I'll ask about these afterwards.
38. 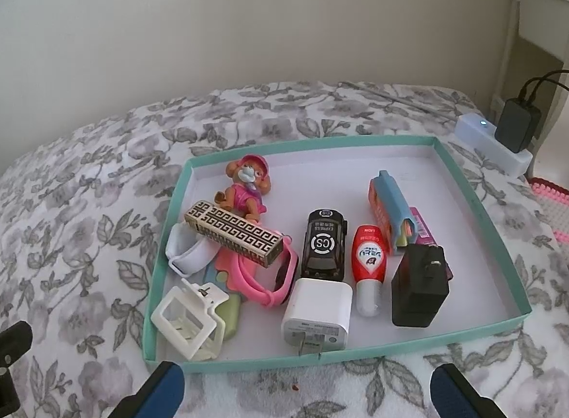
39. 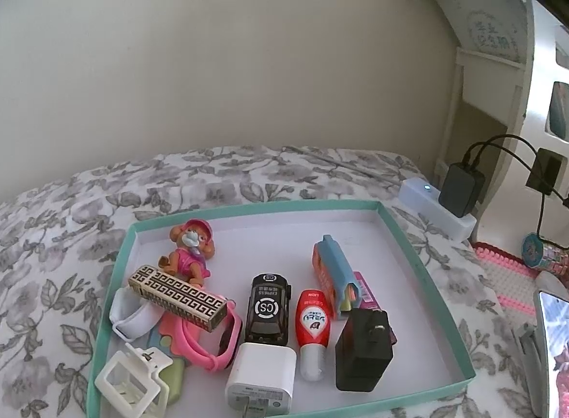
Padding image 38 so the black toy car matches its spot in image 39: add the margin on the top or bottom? top
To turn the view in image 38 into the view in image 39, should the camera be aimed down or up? up
